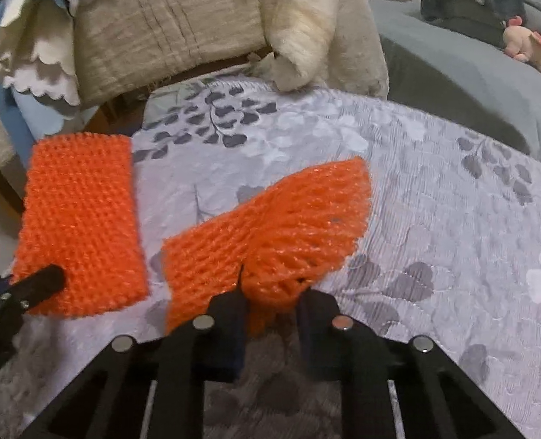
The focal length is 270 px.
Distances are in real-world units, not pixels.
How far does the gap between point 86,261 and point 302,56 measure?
0.823 ft

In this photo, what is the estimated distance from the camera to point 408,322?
4.58 inches

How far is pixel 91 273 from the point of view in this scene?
14.1 centimetres

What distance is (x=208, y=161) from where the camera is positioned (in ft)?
0.714

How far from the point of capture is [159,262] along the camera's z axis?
0.161 metres

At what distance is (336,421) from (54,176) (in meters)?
0.246

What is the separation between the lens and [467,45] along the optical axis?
0.537 metres

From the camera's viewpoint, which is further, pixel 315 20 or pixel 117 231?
pixel 315 20

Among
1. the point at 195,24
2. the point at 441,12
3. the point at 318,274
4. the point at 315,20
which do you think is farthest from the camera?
the point at 441,12

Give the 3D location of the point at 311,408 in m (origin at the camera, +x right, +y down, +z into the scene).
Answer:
(0.019, 0.089, 0.100)

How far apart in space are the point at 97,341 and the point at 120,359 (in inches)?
4.18

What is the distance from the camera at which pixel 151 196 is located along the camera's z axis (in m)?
0.201

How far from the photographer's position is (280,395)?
0.106 meters

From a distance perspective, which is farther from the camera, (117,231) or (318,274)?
(117,231)

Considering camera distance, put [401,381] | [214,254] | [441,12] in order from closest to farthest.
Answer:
[401,381] → [214,254] → [441,12]

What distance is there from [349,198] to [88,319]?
17.7 cm

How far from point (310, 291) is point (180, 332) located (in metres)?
0.050

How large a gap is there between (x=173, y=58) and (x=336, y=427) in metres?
0.412

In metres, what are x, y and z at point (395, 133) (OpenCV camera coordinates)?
(0.108, -0.073, 0.202)

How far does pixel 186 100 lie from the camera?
0.993 ft

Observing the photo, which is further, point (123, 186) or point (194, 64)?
point (194, 64)

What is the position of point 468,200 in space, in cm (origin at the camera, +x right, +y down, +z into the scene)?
(14.4, -1.3, 15.3)

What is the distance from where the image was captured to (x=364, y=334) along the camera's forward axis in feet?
0.234
